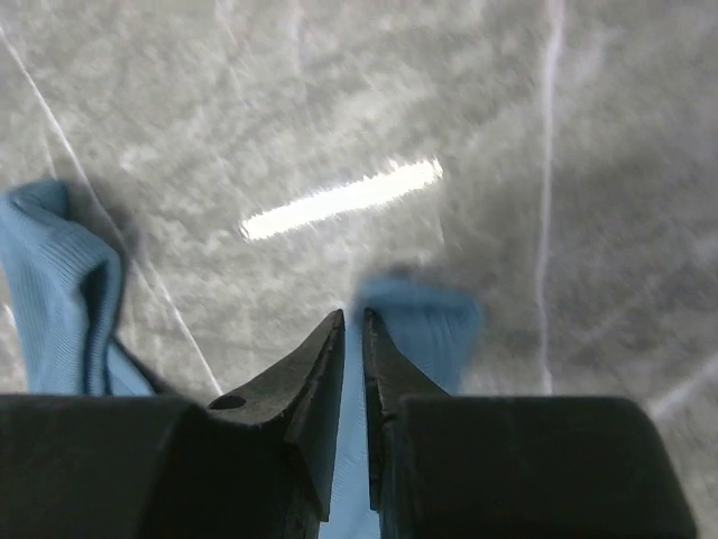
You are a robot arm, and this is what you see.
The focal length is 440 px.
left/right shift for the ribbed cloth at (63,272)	Left by 11.6 cm
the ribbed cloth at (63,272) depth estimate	17.4 cm
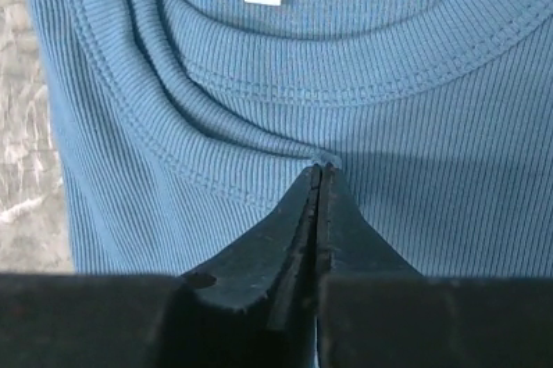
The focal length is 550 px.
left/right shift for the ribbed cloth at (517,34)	Right by 4.7 cm
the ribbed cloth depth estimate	12.9 cm
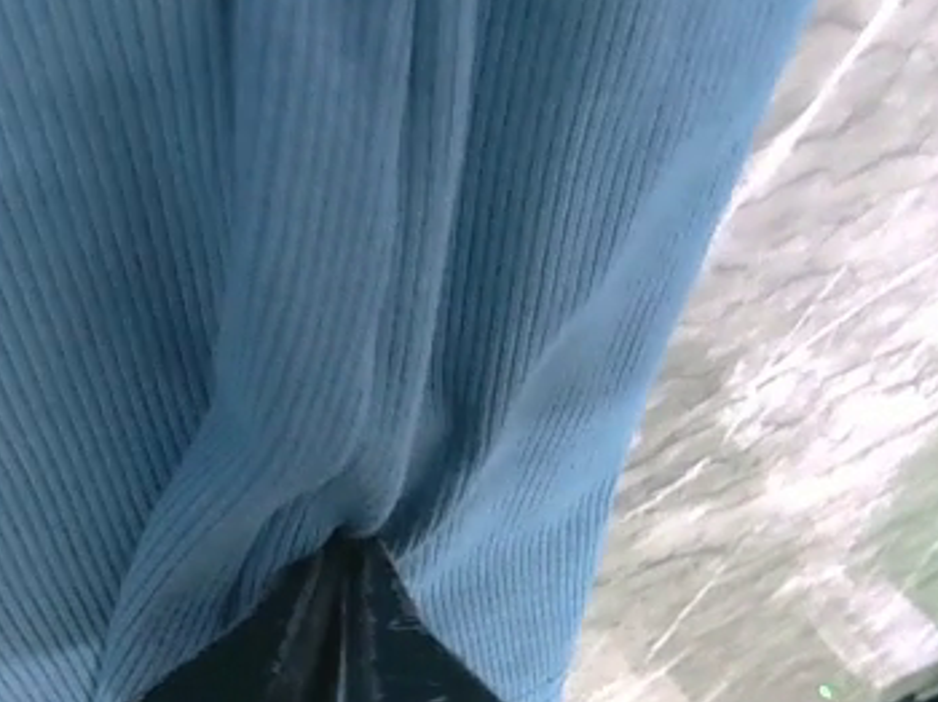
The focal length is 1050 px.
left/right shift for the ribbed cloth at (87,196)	Left by 2.2 cm
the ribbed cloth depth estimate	9.7 cm
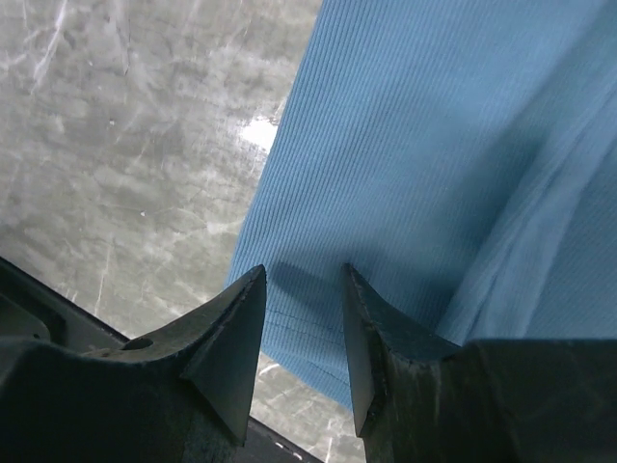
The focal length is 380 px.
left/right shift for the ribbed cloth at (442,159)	Right by 4.8 cm
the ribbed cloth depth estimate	12.8 cm
